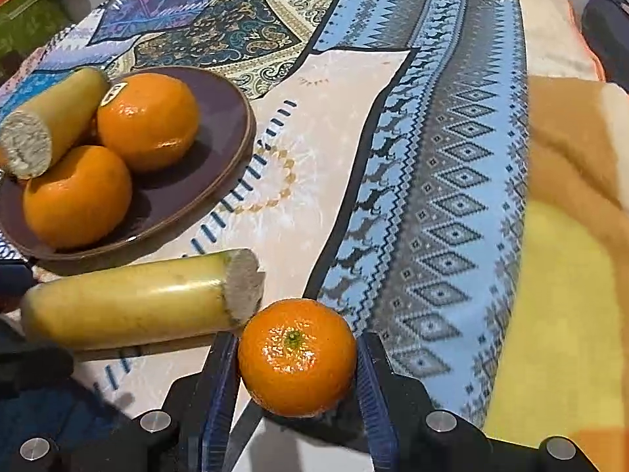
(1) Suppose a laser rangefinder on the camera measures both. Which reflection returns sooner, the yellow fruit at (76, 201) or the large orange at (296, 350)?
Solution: the large orange
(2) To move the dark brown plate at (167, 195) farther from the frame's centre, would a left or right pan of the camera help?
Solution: right
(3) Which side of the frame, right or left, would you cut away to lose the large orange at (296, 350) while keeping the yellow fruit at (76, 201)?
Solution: right
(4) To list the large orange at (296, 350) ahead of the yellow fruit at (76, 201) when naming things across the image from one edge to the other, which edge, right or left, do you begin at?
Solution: right
